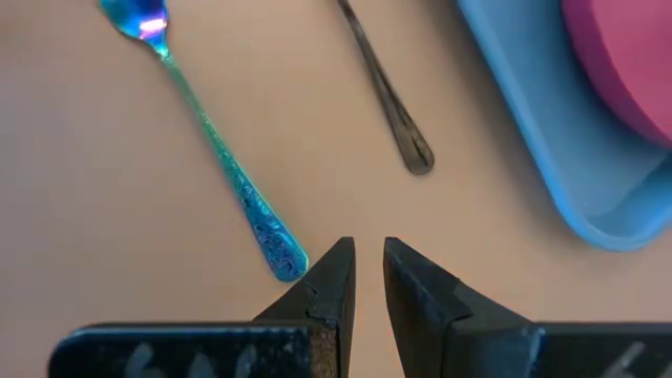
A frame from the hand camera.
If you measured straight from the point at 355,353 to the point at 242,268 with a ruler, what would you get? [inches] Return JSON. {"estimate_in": 3.3}
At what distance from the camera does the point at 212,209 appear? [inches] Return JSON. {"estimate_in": 7.1}
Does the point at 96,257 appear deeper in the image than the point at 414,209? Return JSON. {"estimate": false}
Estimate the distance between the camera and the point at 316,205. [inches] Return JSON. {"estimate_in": 7.7}
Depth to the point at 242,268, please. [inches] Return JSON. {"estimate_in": 7.2}
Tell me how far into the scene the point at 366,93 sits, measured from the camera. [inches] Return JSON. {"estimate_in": 8.2}
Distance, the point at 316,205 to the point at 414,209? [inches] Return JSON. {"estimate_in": 2.6}
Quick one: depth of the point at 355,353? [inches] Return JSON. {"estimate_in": 7.9}
